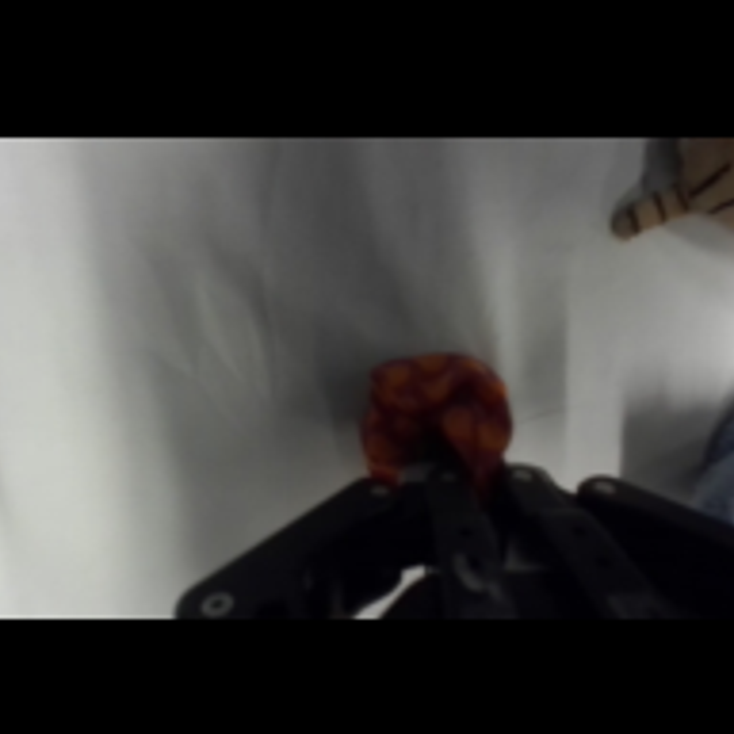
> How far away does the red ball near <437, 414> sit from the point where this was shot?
approx. 13.9 cm
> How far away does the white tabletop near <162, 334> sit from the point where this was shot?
approx. 15.4 cm
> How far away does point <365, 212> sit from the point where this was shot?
approx. 15.7 cm
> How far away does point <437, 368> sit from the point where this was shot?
approx. 14.4 cm
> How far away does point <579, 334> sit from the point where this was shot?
approx. 17.5 cm
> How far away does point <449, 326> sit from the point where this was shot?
approx. 16.7 cm
